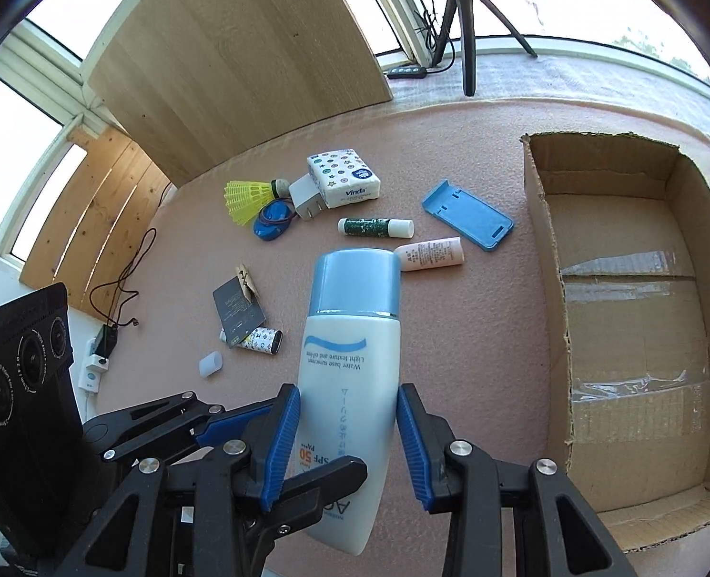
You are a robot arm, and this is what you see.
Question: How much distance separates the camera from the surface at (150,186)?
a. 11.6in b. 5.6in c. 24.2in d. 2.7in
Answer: c

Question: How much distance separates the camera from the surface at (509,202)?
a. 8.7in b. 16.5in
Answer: a

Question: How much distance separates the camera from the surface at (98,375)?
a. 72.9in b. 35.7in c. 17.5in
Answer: c

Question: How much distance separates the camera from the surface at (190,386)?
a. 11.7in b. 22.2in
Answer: a

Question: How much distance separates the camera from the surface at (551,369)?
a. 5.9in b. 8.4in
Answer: a

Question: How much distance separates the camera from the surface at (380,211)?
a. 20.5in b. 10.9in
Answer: b

